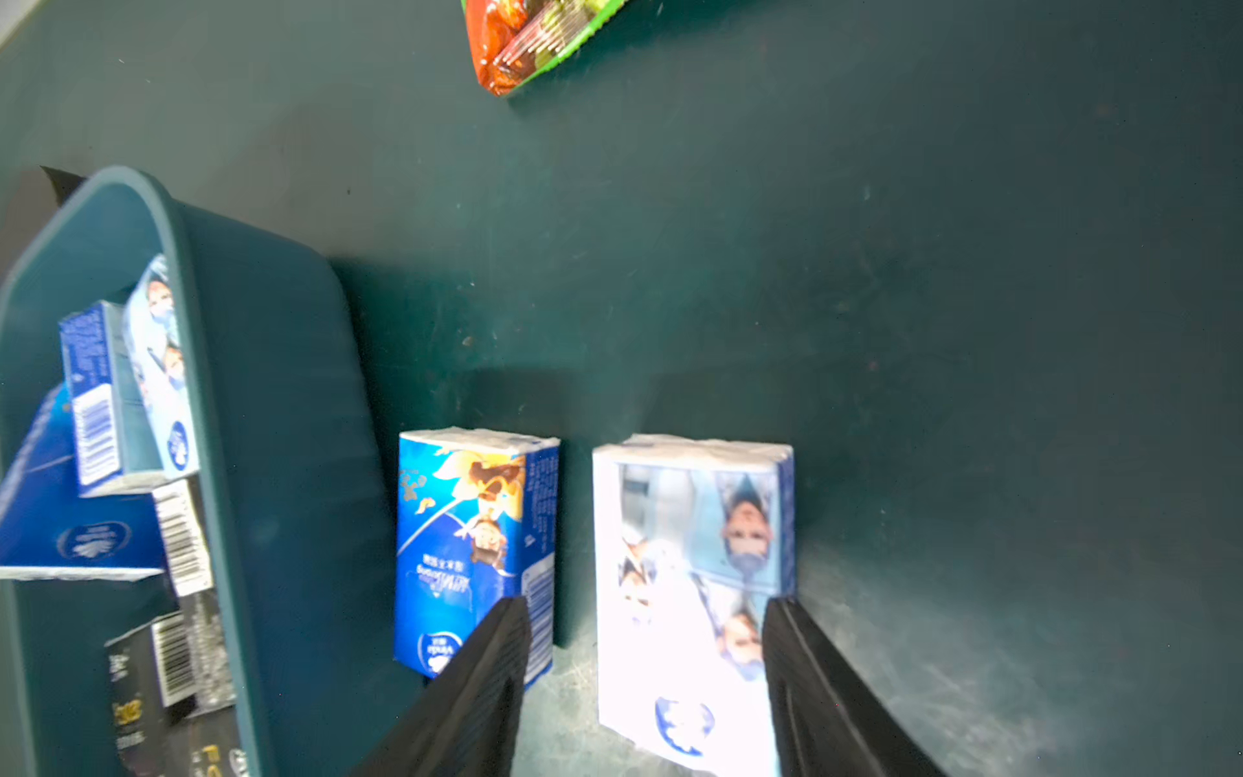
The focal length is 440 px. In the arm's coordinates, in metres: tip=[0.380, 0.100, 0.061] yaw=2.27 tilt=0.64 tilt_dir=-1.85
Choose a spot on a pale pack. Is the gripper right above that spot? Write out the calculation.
Pale pack: at (694, 539)
Going straight down, the gripper lands at: (655, 600)
Error right in the image ≈ 0.011 m
Error up in the image ≈ 0.016 m
Image right, in the arm's axes = (cos(yaw), sin(yaw)) = (cos(2.27), sin(2.27)) = (-0.644, 0.765)
Image up, in the arm's axes = (-sin(yaw), cos(yaw)) = (-0.765, -0.644)
Move = error right × image right + error up × image up = 0.011 × (-0.644, 0.765) + 0.016 × (-0.765, -0.644) = (-0.019, -0.002) m
Target = tip + move = (0.380, 0.100) + (-0.019, -0.002) = (0.361, 0.098) m
Length of the move = √((-0.019)² + (-0.002)²) = 0.019 m
Lined up (within 0.02 m)? 0.019 < 0.02, so yes
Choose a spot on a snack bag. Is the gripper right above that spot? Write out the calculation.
Snack bag: at (532, 40)
Going straight down, the gripper lands at: (655, 600)
Error right in the image ≈ -0.050 m
Error up in the image ≈ 0.163 m
Image right, in the arm's axes = (cos(yaw), sin(yaw)) = (cos(2.27), sin(2.27)) = (-0.644, 0.765)
Image up, in the arm's axes = (-sin(yaw), cos(yaw)) = (-0.765, -0.644)
Move = error right × image right + error up × image up = -0.050 × (-0.644, 0.765) + 0.163 × (-0.765, -0.644) = (-0.092, -0.143) m
Target = tip + move = (0.380, 0.100) + (-0.092, -0.143) = (0.288, -0.043) m
Length of the move = √((-0.092)² + (-0.143)²) = 0.170 m
Lined up (within 0.02 m)? 0.170 ≥ 0.02, so no
